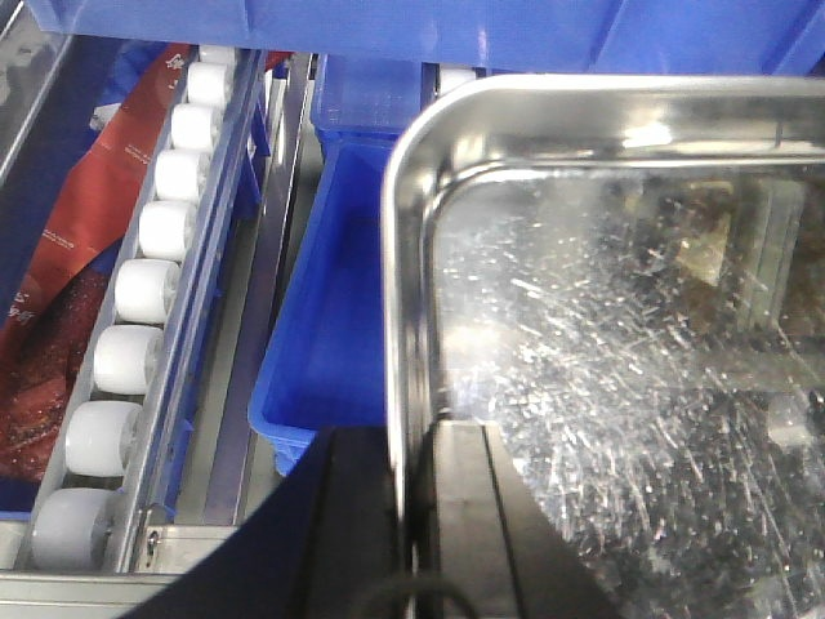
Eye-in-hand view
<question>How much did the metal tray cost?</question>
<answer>The photo can't tell us that.</answer>
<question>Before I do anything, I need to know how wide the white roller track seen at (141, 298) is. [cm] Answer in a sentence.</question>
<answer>It's about 2.7 cm across.</answer>
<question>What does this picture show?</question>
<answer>A close-up view of a scratched, shiny metal tray beside blue plastic bins, with a row of white rollers and red packaging on the left.</answer>
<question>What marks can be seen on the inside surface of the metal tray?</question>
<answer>It is covered in many fine, light scratches.</answer>
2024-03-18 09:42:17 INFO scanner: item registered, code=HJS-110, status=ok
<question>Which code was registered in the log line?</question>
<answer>HJS-110</answer>
